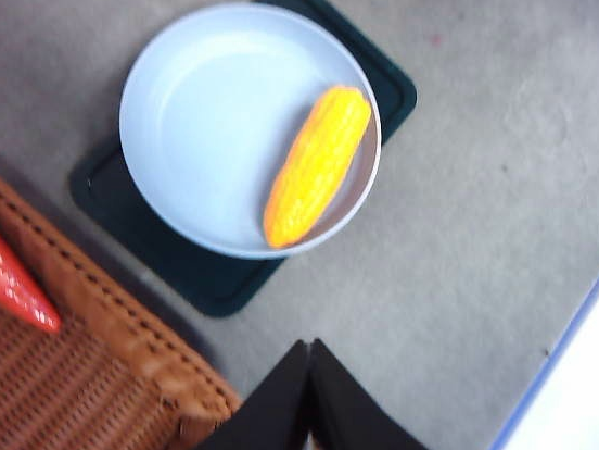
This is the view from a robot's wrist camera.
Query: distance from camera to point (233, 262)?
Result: Approximately 15.5 inches.
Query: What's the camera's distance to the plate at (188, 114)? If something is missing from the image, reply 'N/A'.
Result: Approximately 16.2 inches.
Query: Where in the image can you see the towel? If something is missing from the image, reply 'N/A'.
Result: N/A
